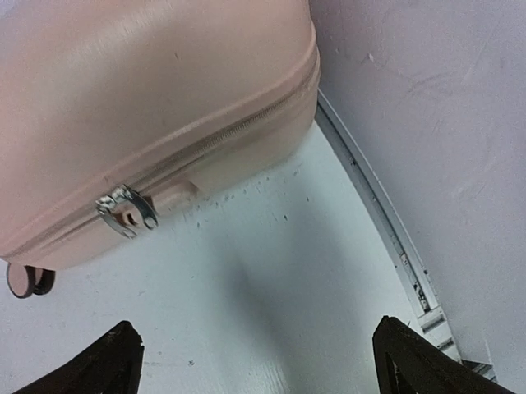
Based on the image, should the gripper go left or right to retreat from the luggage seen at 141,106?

right

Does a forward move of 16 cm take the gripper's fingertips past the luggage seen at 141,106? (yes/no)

yes

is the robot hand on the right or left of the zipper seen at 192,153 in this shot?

right

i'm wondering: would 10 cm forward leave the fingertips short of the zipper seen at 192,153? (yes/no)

yes

